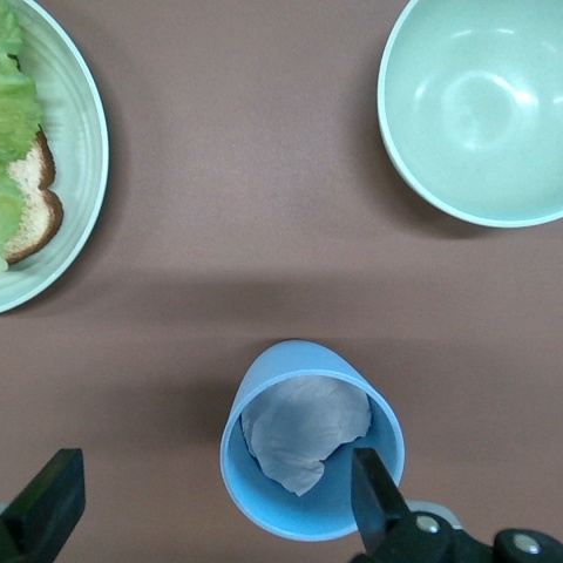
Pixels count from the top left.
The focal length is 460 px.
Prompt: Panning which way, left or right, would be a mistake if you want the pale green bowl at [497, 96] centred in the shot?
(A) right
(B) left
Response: B

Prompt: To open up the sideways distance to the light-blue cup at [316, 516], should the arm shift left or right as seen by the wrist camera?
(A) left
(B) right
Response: A

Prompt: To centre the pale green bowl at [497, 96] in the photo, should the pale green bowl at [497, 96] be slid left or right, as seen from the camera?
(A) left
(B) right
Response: A

